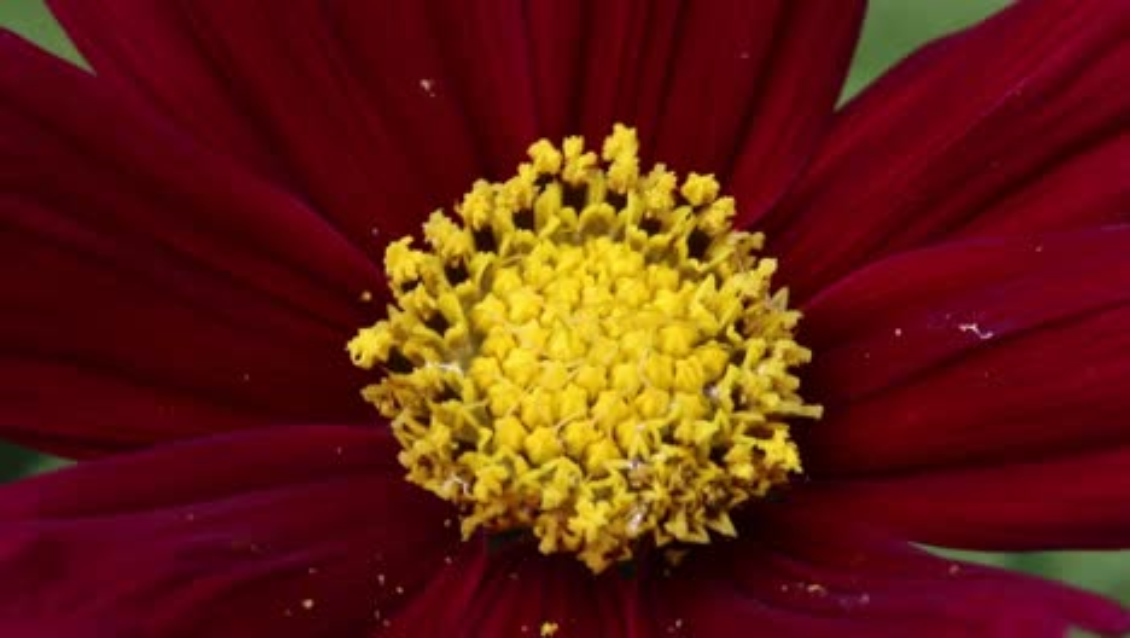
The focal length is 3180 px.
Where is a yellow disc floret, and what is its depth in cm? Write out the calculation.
Pixel: (590, 358)
Edge pixels: (392, 286), (817, 416)
Size in the image = sqrt((817 - 392)^2 + (416 - 286)^2) = 444 px
Actual size ≈ 1.5 cm
Depth = focal length * actual size / size in the image = 3180 * 1.5 / 444 = 10.7 cm
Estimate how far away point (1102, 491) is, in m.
0.101
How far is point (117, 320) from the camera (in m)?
0.104
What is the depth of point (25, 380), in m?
0.101
